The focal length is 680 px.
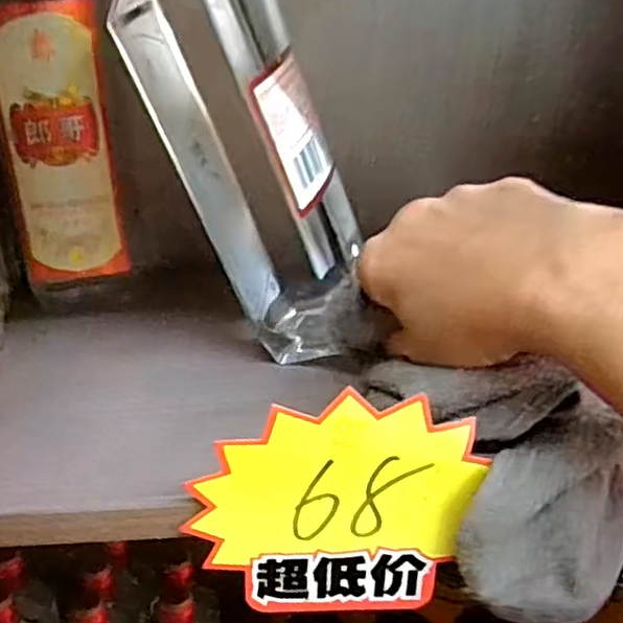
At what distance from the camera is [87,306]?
18.22 inches

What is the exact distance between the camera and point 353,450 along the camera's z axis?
0.263m

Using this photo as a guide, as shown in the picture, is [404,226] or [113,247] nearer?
[404,226]

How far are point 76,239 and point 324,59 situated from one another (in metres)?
0.210

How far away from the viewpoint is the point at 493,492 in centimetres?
26.6

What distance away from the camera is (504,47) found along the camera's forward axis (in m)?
0.529

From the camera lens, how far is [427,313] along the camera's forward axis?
28.9 cm

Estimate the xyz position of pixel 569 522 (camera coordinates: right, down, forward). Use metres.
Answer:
(0.095, 0.081, 0.269)

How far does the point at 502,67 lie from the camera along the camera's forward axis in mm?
533

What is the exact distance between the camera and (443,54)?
527 mm

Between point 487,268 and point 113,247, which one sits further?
point 113,247

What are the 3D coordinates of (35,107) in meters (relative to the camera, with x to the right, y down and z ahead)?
(-0.160, -0.115, 0.399)

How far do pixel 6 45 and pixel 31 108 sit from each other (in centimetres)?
3.3

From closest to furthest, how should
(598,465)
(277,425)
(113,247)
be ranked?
(277,425) < (598,465) < (113,247)

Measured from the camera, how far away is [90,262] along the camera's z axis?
0.444 m

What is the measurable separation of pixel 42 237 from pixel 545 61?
0.353 meters

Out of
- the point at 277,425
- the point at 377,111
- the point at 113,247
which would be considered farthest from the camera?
the point at 377,111

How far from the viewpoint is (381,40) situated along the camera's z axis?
0.517 meters

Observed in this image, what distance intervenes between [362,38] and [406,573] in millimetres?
364

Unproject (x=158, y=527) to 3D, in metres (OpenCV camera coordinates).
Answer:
(-0.063, 0.089, 0.267)

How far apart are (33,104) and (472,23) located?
0.293m

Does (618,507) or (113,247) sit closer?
(618,507)

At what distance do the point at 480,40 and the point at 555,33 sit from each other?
0.046m
